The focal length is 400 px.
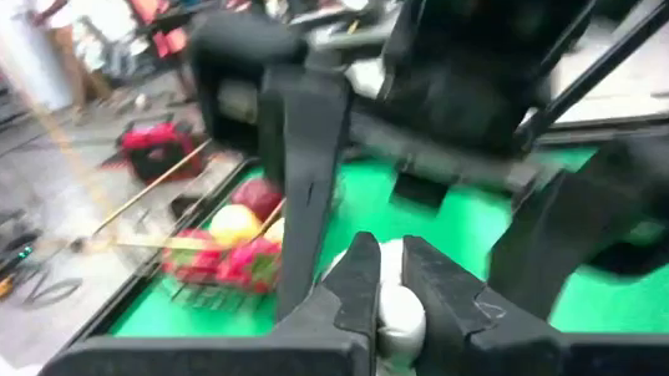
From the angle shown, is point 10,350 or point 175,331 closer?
point 175,331

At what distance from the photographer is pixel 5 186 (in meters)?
3.546

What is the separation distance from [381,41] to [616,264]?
0.869 m

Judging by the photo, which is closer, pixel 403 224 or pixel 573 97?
pixel 403 224

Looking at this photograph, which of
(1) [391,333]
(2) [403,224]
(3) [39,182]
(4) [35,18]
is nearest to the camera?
(1) [391,333]

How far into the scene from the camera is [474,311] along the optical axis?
0.064 metres

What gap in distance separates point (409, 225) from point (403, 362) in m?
0.463

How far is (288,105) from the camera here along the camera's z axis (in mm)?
131

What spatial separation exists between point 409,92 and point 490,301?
9.5 cm

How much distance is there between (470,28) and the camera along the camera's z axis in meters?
0.132

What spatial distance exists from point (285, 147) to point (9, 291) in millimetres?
2848

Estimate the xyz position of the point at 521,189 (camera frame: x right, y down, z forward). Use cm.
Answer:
(6.9, 0.1, 14.6)

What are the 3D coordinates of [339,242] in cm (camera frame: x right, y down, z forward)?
(0.7, 7.3, 54.5)

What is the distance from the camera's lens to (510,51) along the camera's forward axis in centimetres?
13.4

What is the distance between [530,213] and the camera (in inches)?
5.00

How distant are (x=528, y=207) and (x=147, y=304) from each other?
1.711ft

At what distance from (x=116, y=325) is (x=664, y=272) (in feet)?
2.013

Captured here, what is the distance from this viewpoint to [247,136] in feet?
0.552

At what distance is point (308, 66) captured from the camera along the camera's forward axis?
141mm

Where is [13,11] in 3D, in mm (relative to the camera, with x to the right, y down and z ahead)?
(-3272, -1800, 4224)

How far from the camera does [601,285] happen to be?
383mm

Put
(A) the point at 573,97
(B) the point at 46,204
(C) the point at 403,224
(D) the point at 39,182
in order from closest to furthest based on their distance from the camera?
(C) the point at 403,224 < (A) the point at 573,97 < (B) the point at 46,204 < (D) the point at 39,182

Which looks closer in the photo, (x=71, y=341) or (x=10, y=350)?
(x=71, y=341)
